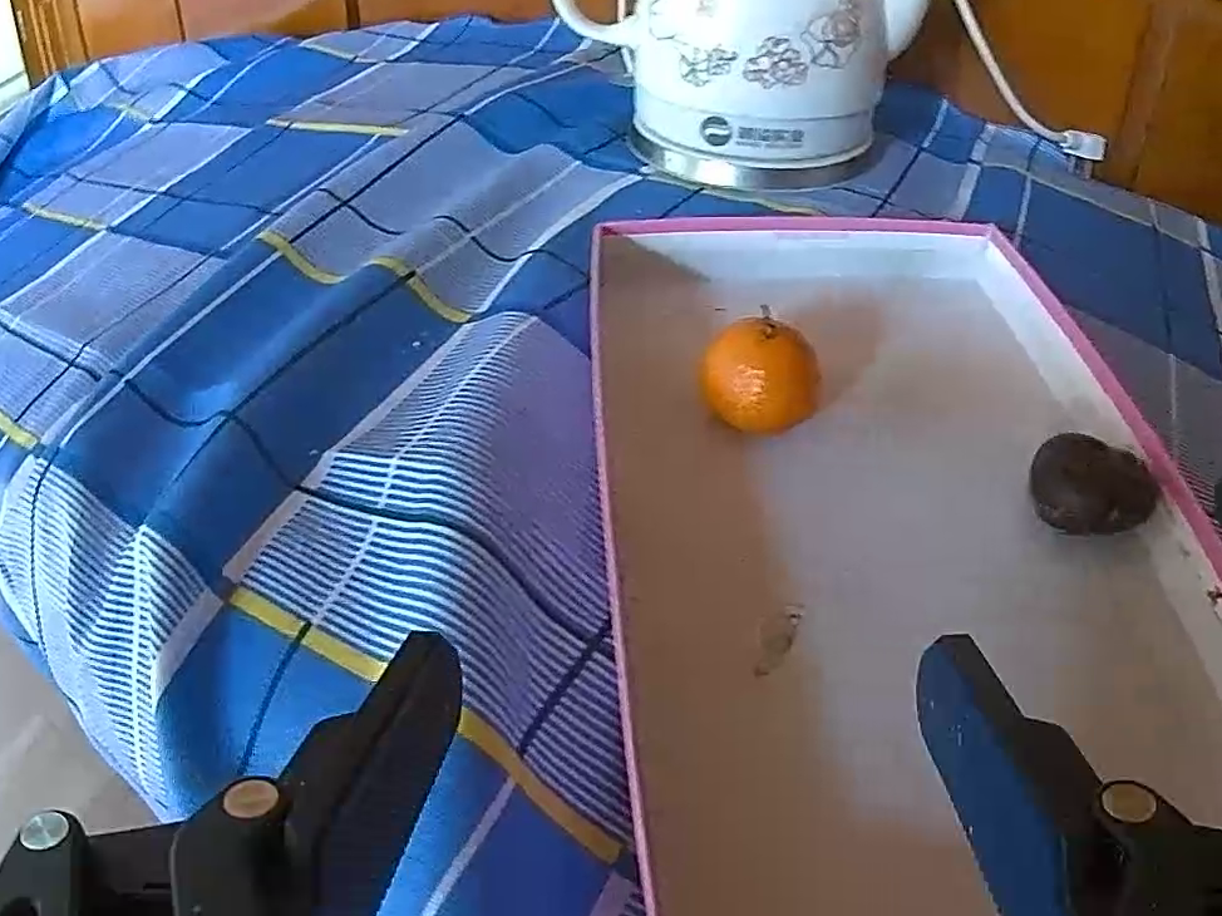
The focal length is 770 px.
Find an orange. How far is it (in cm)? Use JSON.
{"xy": [758, 373], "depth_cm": 24.8}
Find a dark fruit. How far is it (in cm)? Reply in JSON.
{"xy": [1085, 487], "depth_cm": 22.2}
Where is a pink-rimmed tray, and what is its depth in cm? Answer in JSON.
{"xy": [814, 895], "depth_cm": 15.6}
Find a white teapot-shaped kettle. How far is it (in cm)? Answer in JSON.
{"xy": [765, 28], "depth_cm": 35.1}
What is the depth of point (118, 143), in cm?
50.1
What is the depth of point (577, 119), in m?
0.465
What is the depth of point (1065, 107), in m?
0.481
